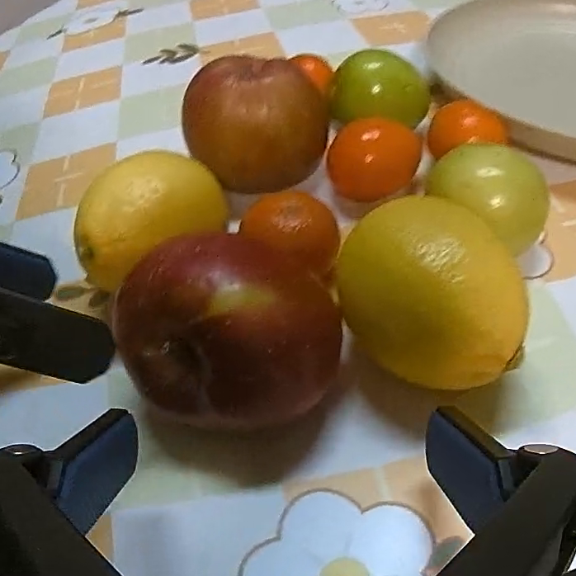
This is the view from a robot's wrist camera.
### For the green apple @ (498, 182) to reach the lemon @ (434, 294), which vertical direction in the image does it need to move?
Down

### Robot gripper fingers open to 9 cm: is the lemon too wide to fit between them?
Nope

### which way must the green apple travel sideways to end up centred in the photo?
Left

